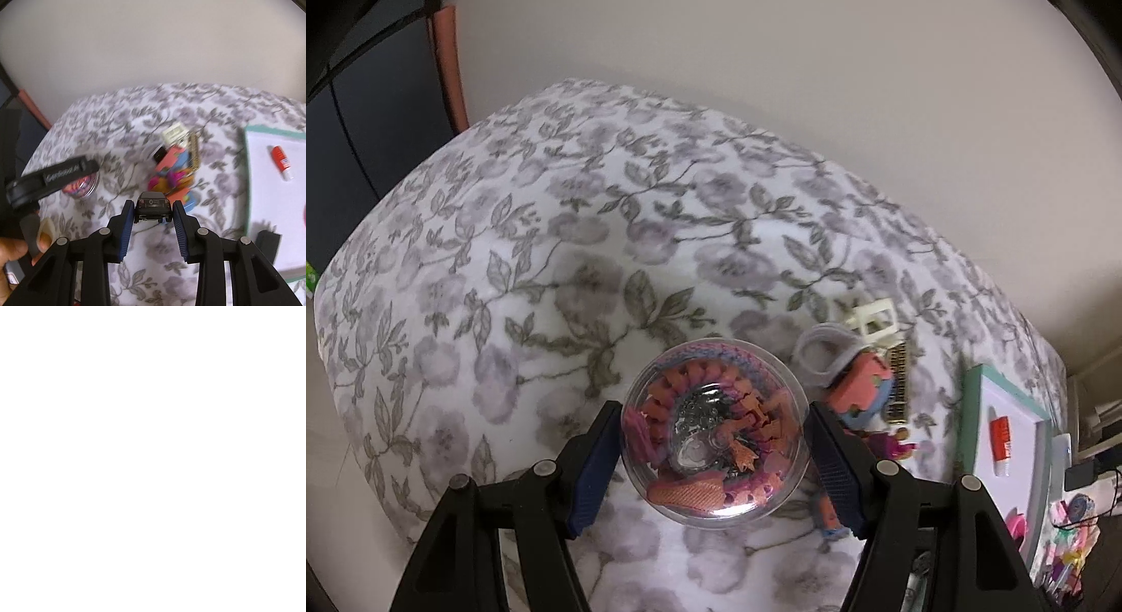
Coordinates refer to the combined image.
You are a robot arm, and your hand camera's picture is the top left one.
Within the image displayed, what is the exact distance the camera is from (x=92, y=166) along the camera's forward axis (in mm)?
182

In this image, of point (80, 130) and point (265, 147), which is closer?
point (265, 147)

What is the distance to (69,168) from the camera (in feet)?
0.370

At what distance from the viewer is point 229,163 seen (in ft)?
0.834

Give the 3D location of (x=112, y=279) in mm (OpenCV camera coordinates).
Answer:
(-74, 225, 179)

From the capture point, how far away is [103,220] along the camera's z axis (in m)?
0.260

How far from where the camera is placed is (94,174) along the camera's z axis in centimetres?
18.8

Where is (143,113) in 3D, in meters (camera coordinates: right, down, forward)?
(-0.030, -0.121, 0.431)

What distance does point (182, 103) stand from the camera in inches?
15.81

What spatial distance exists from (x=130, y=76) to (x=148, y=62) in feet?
0.384

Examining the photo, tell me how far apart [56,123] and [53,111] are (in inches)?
23.37

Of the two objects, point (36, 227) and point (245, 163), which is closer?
point (36, 227)

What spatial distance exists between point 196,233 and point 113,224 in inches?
1.99

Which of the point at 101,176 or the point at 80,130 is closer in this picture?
the point at 101,176

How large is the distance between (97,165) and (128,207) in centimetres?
11.4

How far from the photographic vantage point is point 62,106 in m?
0.940

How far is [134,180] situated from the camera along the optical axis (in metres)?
0.297
